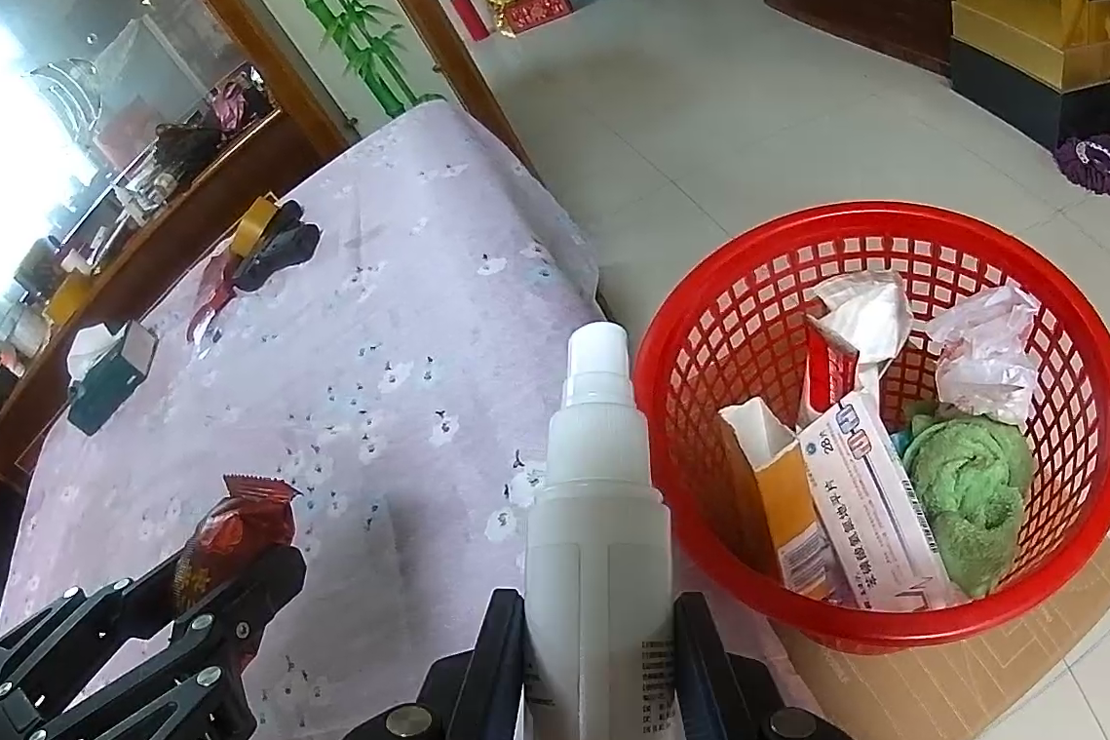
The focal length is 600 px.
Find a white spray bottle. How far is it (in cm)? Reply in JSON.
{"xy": [597, 547], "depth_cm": 10.6}
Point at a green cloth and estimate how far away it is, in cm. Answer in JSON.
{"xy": [970, 488], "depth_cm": 23.1}
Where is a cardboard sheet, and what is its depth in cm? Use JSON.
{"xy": [943, 684], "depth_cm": 28.8}
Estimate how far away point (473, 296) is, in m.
0.372
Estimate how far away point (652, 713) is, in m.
0.103
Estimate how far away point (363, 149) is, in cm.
66.1
